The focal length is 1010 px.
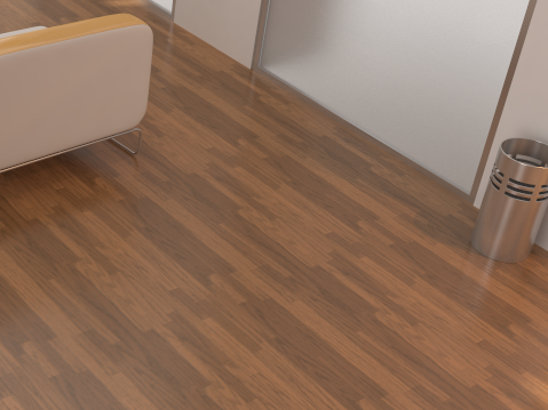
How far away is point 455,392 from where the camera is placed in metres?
3.48

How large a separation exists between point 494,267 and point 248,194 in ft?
3.48

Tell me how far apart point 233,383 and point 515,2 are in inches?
78.2

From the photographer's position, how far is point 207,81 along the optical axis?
5302 millimetres

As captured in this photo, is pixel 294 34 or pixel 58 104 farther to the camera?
pixel 294 34

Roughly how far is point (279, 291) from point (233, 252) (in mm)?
284

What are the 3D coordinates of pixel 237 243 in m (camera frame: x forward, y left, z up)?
(4.04, 0.15, -0.16)

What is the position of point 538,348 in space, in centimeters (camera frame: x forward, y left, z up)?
(376, -96, -53)

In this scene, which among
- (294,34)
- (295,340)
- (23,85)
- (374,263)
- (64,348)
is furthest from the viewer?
(294,34)

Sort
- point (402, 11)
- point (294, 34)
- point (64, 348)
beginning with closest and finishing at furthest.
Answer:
point (64, 348) → point (402, 11) → point (294, 34)

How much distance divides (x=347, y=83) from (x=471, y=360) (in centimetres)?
183

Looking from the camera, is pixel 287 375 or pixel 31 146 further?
pixel 31 146

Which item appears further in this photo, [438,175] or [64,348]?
[438,175]

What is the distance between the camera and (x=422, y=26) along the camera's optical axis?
4594 mm

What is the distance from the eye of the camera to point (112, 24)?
4.05 m

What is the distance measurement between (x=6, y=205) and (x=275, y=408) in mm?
1478

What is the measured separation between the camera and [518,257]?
4.23m

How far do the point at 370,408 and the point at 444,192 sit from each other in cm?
158

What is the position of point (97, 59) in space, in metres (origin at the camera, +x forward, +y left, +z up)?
(4.03, 0.70, 0.58)

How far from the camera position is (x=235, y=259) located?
394 cm

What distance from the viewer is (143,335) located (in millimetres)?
3463

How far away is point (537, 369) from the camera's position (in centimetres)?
366

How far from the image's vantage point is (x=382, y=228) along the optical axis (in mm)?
4311
